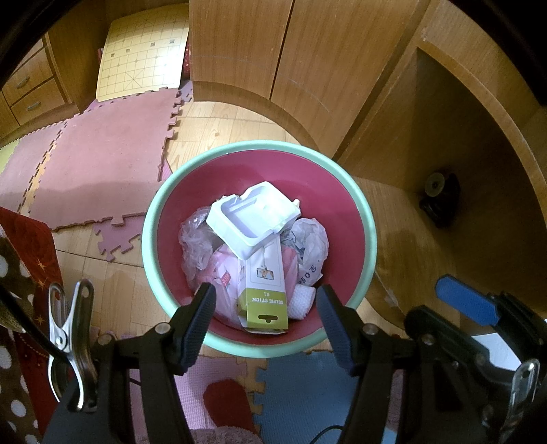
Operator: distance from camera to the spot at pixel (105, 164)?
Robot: About 473 mm from the camera.
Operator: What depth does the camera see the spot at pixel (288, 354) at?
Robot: The spot at pixel (288, 354) sits about 165 mm away.
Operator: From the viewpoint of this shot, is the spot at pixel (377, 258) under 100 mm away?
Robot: no
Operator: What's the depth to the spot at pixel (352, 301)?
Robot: Somewhere near 196 mm.
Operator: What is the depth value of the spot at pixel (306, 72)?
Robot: It's 367 mm away.
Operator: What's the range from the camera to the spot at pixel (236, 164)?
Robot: 266 mm or so.
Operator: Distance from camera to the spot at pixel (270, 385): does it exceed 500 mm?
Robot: no
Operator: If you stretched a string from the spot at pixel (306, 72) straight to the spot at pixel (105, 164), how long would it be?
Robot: Roughly 608 mm in a straight line.
